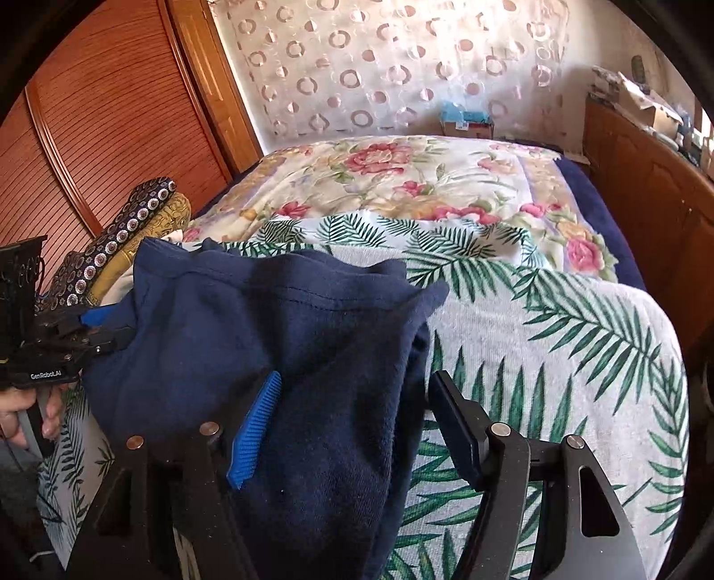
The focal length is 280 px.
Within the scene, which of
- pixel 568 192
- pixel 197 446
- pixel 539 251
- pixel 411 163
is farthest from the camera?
pixel 411 163

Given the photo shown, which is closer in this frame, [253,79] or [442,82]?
[442,82]

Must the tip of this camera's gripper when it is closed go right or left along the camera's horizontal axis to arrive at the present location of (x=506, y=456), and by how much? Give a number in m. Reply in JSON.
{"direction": "right", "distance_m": 0.040}

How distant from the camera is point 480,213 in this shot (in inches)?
26.03

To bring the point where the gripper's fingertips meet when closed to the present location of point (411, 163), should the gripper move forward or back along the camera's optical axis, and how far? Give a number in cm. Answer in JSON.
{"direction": "forward", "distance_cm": 77.8}

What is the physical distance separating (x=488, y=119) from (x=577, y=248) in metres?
1.18

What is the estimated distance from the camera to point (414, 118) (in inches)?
56.46

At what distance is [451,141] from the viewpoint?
996 mm

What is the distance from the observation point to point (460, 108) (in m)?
1.28

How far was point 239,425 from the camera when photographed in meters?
0.08

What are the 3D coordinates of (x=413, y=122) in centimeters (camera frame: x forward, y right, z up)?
(145.5, 37.1, 115.0)

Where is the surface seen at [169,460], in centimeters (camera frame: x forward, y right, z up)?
(6.0, -5.6, -4.6)

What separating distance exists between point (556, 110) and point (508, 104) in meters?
0.32

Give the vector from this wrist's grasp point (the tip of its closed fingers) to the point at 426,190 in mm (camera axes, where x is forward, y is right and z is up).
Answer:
(645, 214, 383)

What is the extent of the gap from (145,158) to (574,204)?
58.84 inches

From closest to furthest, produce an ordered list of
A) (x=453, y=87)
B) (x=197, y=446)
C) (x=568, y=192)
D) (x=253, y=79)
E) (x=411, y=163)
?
(x=197, y=446)
(x=568, y=192)
(x=411, y=163)
(x=453, y=87)
(x=253, y=79)

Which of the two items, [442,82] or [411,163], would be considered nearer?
[411,163]

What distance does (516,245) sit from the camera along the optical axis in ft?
1.80

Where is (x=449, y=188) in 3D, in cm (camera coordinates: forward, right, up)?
(76.2, 28.6, 35.4)

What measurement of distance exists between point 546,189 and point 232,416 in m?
0.99

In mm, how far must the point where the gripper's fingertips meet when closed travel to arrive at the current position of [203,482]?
87

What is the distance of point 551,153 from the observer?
859 mm

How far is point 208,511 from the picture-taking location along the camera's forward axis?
42 millimetres

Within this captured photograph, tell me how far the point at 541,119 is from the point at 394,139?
1.00m

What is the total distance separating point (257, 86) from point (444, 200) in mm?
1737

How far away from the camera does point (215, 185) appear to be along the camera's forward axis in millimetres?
1084

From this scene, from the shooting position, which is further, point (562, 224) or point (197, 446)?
point (562, 224)
